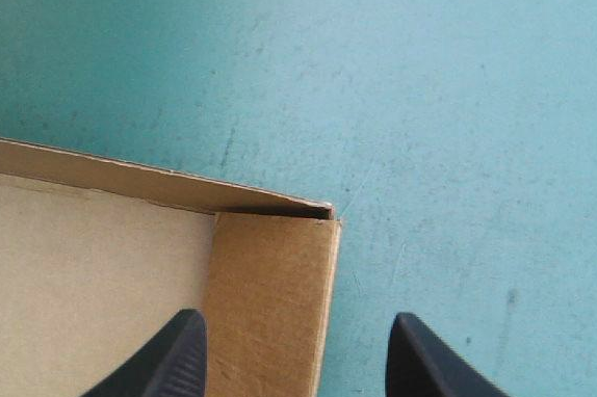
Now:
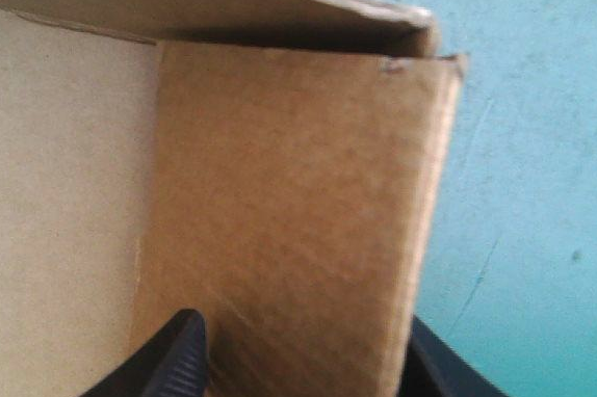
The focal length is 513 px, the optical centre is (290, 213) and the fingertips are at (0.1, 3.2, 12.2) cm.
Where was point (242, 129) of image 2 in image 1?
[260, 250]
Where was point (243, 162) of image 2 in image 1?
[260, 265]
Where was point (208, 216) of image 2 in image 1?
[241, 295]
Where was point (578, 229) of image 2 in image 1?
[467, 323]
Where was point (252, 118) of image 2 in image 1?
[265, 245]
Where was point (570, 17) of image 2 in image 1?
[444, 199]
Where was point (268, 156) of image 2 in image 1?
[272, 260]
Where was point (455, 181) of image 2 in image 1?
[387, 291]
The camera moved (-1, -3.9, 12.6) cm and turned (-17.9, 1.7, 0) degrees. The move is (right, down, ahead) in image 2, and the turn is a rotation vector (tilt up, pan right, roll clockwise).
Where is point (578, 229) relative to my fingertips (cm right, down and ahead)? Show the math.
Same point in image 1: (467, 323)
Lens distortion: small
Without the rotation = (467, 323) rotated by (17.9, -1.7, 0) degrees = (447, 161)
Shift in x = 447 - 578 = -131 px
Pixels from centre = 447 - 290 = 157 px
Depth = (focal length × move right - pixels from centre × move ahead) / shift = (513 × (-1) - 157 × 12.6) / (-131) = (-513 - 1978.2) / (-131) = -2491.2 / (-131) = 19.0 cm
Right of the camera = (x - centre x) × depth / focal length = (578 - 290) × 19.0 / 513 = 10.7 cm
Down from the camera = (y - centre y) × depth / focal length = (229 - 213) × 19.0 / 513 = 0.6 cm
From the fingertips = (right, down, depth) - fingertips = (10.7, 0.6, 19.0) - (0.1, 3.2, 12.2) = (10.6, -2.6, 6.8) cm
Between the fingers? no
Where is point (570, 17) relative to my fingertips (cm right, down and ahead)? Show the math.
Same point in image 1: (444, 199)
Lens distortion: small
Without the rotation = (444, 199) rotated by (17.9, -1.7, 0) degrees = (436, 33)
Shift in x = 436 - 570 = -134 px
Pixels from centre = 436 - 290 = 146 px
Depth = (focal length × move right - pixels from centre × move ahead) / shift = (513 × (-1) - 146 × 12.6) / (-134) = (-513 - 1839.6) / (-134) = -2352.6 / (-134) = 17.6 cm
Right of the camera ≈ 9.5 cm
Down from the camera ≈ -6.6 cm
From the fingertips = (right, down, depth) - fingertips = (9.5, -6.6, 17.6) - (0.1, 3.2, 12.2) = (9.4, -9.8, 5.4) cm
Between the fingers? no
